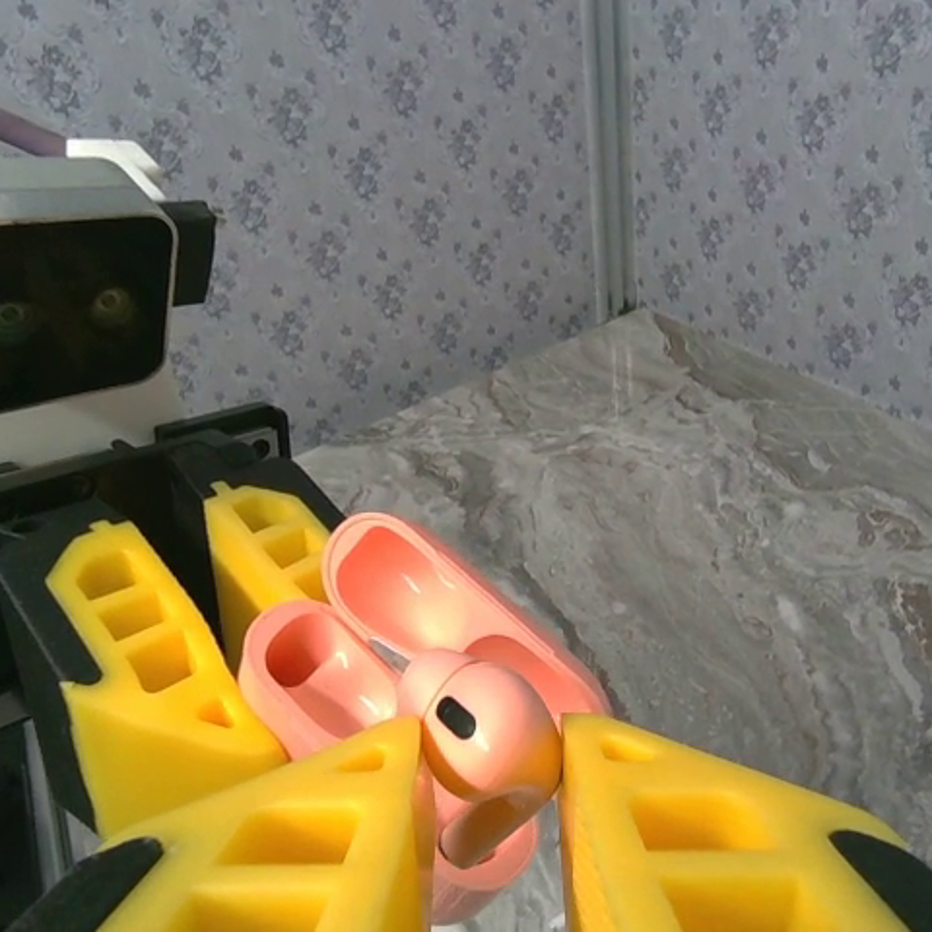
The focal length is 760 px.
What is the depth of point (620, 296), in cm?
96.8
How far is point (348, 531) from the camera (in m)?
0.14
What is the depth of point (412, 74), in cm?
72.5
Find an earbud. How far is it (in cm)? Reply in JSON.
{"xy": [490, 729], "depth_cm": 8.1}
